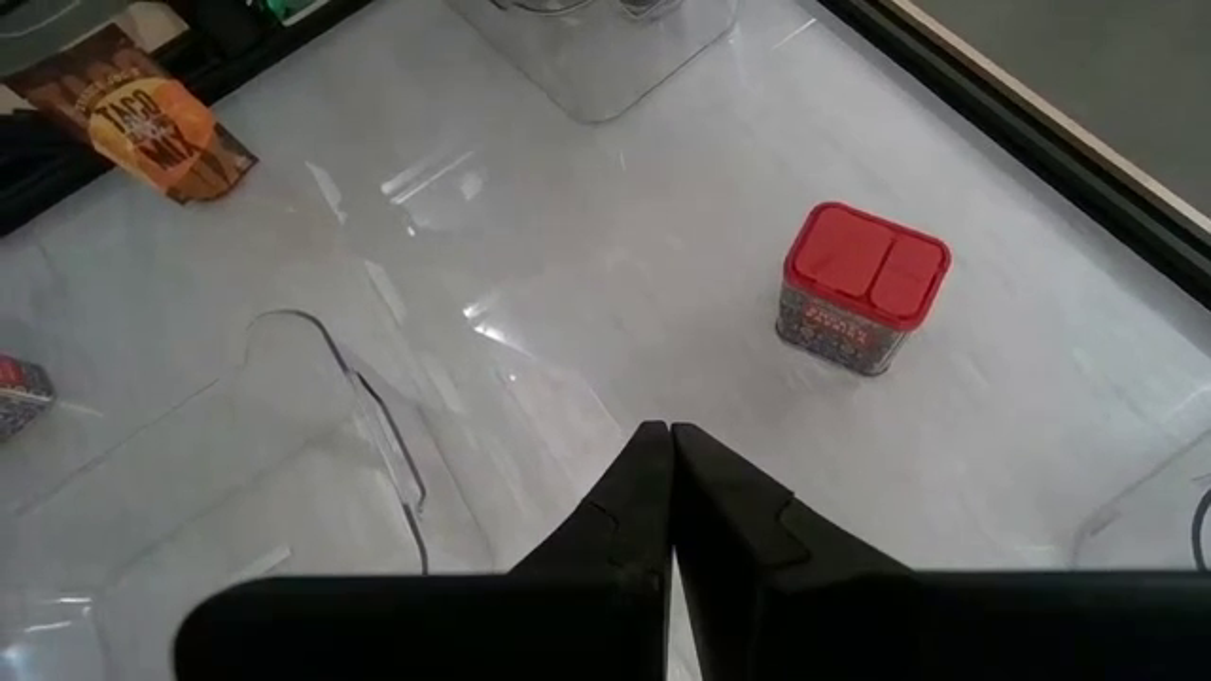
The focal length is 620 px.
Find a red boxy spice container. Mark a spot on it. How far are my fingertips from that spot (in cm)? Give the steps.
Where the fingertips would meet: pixel (676, 448), depth ≈ 10.9 cm
Red boxy spice container: pixel (863, 267), depth ≈ 27.7 cm
Ahead = object depth − fingertip depth = 27.7 − 10.9 = 16.8 cm
Right of the fingertips ≈ 10.1 cm
Down from the fingertips ≈ -5.3 cm
Total distance = √(ahead² + right² + down²) = √(16.8² + 10.1² + (-5.3)²) = 20.3 cm
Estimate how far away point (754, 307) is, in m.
0.368
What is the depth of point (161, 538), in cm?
38.3
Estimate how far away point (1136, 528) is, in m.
0.293
